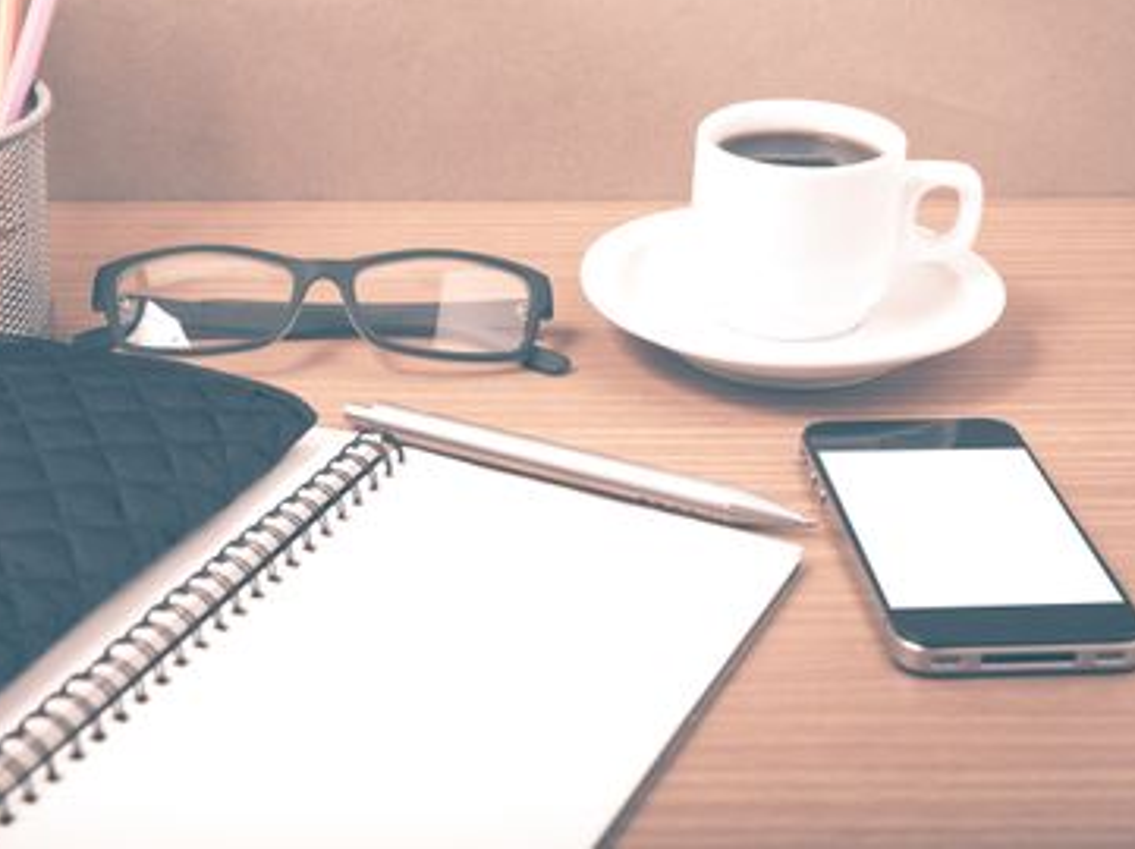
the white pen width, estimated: 9 millimeters
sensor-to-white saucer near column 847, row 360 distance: 813 millimeters
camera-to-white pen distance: 775 millimeters
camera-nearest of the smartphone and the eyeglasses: the smartphone
